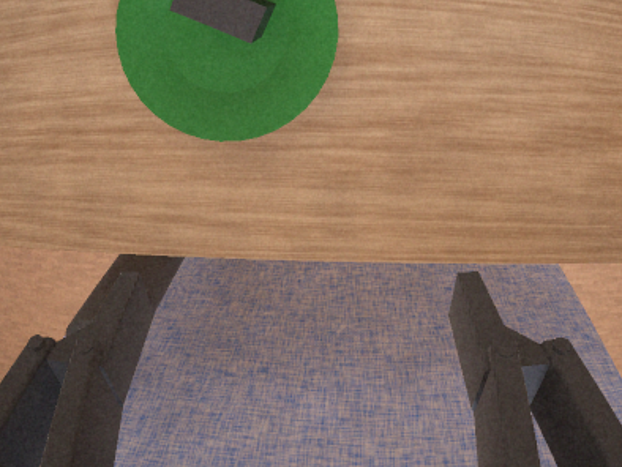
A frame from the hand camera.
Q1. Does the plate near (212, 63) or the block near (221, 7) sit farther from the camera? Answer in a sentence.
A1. Ranking the plate near (212, 63) and the block near (221, 7) by depth, the farther comes out as the plate.

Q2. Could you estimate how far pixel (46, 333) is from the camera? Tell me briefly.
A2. The range from the camera to pixel (46, 333) is 70 inches.

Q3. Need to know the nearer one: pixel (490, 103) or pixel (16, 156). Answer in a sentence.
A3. Pixel (490, 103) and pixel (16, 156) differ in depth, and the closer of them is pixel (490, 103).

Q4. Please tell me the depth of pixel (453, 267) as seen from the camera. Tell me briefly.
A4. The depth at pixel (453, 267) is 38 inches.

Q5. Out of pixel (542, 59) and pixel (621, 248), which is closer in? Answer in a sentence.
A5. Pixel (542, 59) and pixel (621, 248) differ in depth, and the closer of them is pixel (542, 59).

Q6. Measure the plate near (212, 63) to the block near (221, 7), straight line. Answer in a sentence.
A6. The 3D distance between the plate near (212, 63) and the block near (221, 7) comes to 3 inches.

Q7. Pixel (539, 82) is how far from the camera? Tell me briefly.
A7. Along the camera's viewing axis, pixel (539, 82) is 15 inches out.

